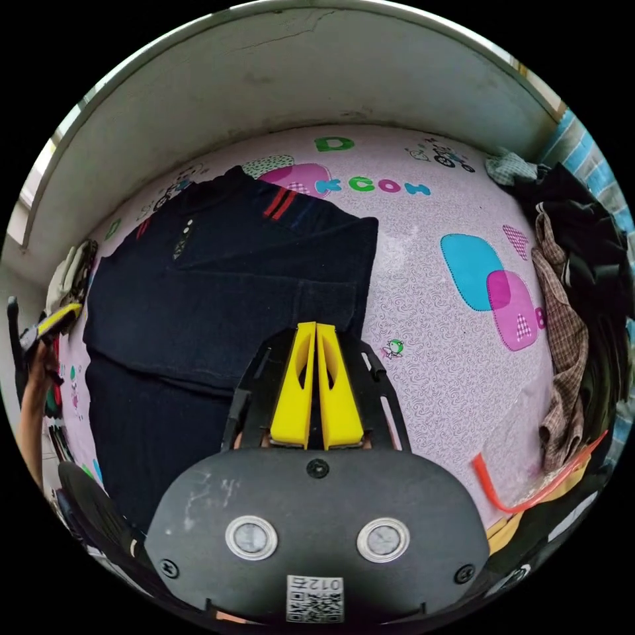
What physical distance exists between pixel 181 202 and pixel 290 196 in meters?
0.262

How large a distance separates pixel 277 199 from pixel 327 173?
4.80 inches

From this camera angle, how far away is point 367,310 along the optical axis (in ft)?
0.733

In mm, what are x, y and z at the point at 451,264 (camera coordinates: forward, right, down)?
(234, 201, -87)

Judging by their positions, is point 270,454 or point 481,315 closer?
point 270,454

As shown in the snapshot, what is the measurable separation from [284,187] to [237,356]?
0.304 m

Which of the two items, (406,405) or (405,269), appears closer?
(406,405)

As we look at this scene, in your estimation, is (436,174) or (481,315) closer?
(481,315)

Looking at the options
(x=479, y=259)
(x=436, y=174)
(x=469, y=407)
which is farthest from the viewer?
(x=436, y=174)

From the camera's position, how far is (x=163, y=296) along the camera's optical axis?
23.4cm

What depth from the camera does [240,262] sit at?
0.242 m

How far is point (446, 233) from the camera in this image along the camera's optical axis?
248mm

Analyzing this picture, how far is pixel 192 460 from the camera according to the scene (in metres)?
0.178

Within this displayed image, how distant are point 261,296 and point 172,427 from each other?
0.745ft

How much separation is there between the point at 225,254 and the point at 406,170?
1.311 ft

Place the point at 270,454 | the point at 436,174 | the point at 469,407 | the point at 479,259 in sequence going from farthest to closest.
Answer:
the point at 436,174 > the point at 479,259 > the point at 469,407 > the point at 270,454

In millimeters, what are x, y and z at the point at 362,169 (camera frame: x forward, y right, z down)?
(295, 86, -310)

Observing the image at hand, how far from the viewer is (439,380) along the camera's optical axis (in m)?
0.197

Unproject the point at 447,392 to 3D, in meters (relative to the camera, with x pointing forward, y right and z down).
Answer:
(0.192, 0.162, 0.089)

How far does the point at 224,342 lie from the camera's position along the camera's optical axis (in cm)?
21.1

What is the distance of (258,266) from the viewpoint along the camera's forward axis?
238 millimetres

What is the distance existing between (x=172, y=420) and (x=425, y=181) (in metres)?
0.613

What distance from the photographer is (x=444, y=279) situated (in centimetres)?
22.8
